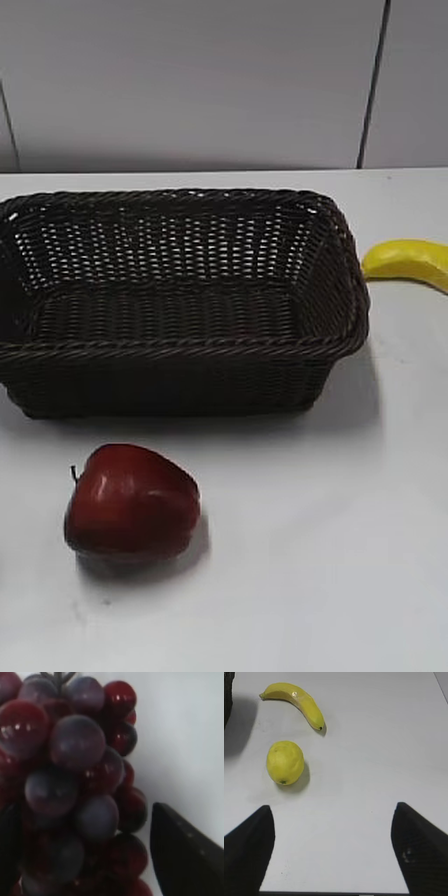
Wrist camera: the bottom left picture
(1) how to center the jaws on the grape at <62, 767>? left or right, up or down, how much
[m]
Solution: Left 0.008 m and up 0.035 m
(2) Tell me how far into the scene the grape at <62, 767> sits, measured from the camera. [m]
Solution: 0.097 m
